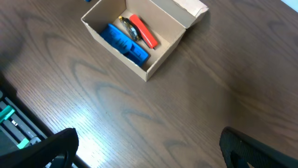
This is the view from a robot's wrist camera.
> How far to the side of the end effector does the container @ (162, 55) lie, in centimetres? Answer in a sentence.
The horizontal offset in the image from the tool tip to the container @ (162, 55) is 3.1 centimetres right.
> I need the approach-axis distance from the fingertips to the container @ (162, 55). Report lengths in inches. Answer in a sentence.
Looking down the gripper's axis, the fingertips are behind the container @ (162, 55) by 9.7 inches.
